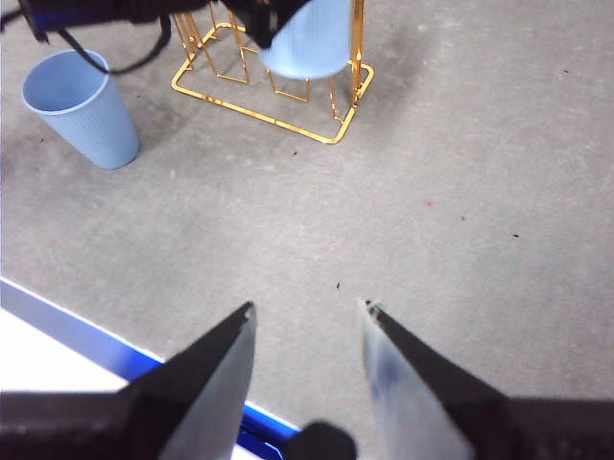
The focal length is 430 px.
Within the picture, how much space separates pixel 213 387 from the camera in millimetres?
87

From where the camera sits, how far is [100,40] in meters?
0.578

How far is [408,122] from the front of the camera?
502 mm

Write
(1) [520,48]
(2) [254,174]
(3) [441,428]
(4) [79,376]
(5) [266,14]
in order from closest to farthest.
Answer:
1. (3) [441,428]
2. (5) [266,14]
3. (4) [79,376]
4. (2) [254,174]
5. (1) [520,48]

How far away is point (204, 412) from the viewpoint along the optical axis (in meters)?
0.084

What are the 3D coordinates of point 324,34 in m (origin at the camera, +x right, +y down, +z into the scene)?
(0.008, -0.156, 0.348)

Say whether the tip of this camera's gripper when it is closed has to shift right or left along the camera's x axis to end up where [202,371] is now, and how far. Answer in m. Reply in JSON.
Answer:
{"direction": "left", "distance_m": 0.022}

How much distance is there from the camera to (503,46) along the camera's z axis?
1.800 feet

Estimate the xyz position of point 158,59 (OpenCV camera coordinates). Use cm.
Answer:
(-20.1, -21.8, 56.0)

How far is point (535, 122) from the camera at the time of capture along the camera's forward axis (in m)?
0.494

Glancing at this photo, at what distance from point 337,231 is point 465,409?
0.377 meters

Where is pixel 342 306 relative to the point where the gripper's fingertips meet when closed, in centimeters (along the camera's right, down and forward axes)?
(2.6, 4.8, 27.7)

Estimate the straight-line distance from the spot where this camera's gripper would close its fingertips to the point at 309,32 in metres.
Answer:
0.276

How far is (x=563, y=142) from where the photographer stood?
1.578 ft

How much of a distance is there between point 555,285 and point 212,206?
0.350 metres

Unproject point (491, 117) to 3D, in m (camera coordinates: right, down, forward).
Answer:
(0.204, -0.128, 0.500)

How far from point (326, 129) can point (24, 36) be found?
17.47 inches

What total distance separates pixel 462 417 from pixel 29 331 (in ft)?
1.496

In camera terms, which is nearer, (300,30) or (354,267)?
(300,30)

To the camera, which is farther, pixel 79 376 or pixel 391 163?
pixel 391 163

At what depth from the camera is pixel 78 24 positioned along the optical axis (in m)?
0.276

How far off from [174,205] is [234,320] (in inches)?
14.84

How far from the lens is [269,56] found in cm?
37.1

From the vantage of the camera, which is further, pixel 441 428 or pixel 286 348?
pixel 286 348

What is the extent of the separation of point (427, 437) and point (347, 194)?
38.9 centimetres

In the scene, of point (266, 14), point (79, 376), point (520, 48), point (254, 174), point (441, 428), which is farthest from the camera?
point (520, 48)

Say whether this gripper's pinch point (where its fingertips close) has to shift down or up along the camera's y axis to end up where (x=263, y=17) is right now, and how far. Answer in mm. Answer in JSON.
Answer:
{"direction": "up", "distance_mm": 185}
